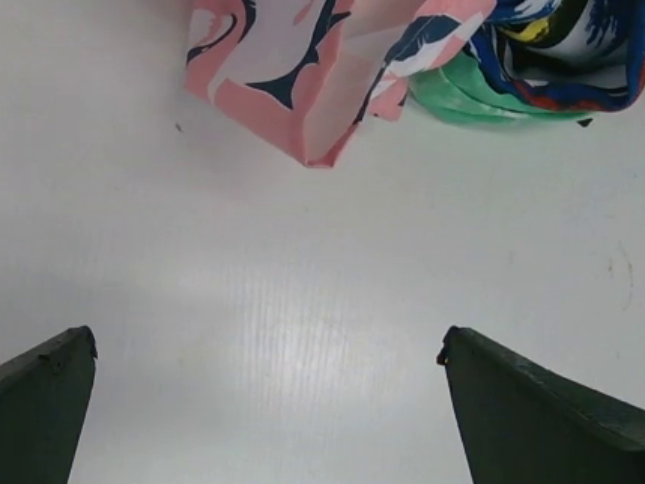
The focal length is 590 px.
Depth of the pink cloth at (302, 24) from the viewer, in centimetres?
24.1
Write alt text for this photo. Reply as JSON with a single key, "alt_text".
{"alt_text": "Patterned and plain cloths at the top of a white surface, with two dark gripper fingers at the bottom corners"}
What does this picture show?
A gripper with two dark fingers is over a white surface, with several colourful pieces of fabric lying at the far edge.
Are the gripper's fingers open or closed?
The gripper's fingers are open.
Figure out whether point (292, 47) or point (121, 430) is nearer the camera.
point (292, 47)
